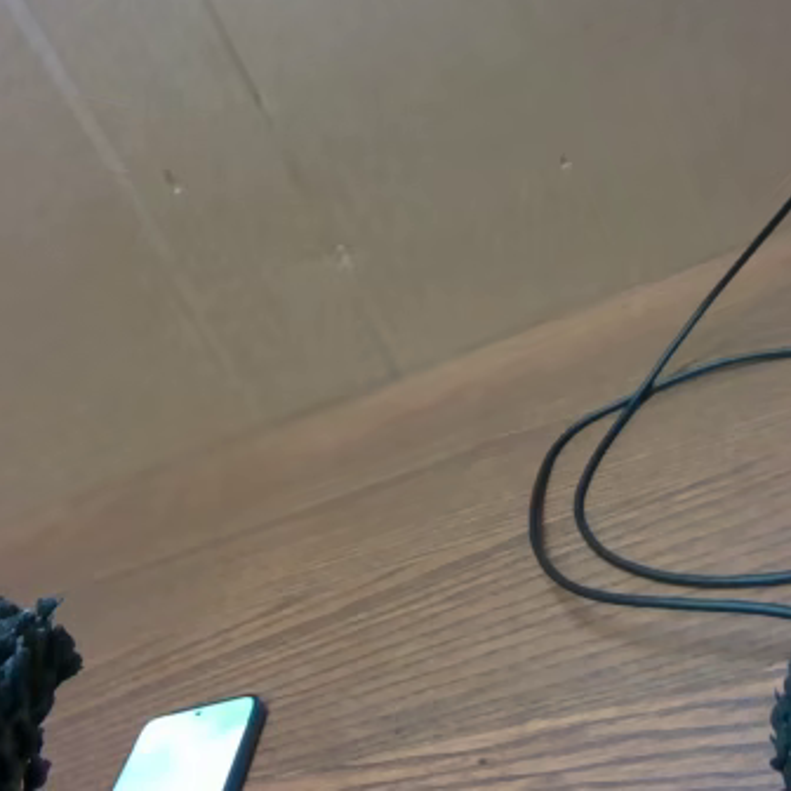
Are my fingertips within 60 cm of the phone at (194,745)? Return a boolean. -> True
